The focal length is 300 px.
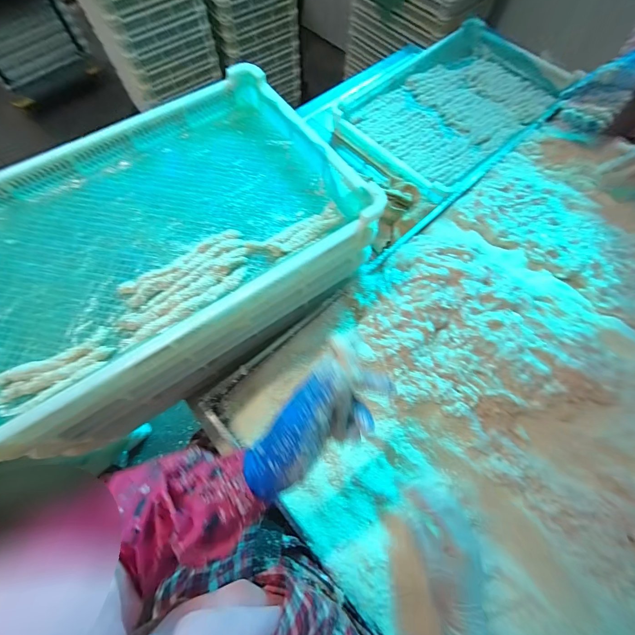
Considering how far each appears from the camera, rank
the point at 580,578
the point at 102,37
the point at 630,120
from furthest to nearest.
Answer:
1. the point at 102,37
2. the point at 630,120
3. the point at 580,578

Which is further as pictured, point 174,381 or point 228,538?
point 174,381

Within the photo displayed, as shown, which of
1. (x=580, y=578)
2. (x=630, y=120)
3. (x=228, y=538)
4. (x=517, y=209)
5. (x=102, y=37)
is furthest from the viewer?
(x=102, y=37)

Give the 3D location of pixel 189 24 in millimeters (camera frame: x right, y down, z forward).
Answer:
(-545, -1242, 1268)

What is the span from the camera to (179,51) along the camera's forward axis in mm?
1314

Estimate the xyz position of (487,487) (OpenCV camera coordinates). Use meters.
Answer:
(0.251, 0.251, 0.434)

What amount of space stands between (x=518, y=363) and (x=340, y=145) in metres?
0.652

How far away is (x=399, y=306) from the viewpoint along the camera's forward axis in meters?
0.510

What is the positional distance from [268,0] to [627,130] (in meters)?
1.506

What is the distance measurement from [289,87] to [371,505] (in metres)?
2.120

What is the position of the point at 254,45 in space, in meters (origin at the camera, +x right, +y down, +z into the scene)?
(-0.309, -1.342, 1.474)

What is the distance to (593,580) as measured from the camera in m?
0.382

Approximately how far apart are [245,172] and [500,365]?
51.7cm

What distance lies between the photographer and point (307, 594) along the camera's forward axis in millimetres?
239

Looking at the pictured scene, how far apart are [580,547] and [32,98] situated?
3108 millimetres

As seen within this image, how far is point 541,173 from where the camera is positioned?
25.55 inches

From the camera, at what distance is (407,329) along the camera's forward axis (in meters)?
0.494

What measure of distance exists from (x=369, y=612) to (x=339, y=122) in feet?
3.119

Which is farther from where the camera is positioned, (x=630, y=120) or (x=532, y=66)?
(x=532, y=66)

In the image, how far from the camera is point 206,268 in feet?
1.352

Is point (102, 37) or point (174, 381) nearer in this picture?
point (174, 381)

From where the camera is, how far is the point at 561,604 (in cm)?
38.7

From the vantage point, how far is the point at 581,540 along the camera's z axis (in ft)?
1.307
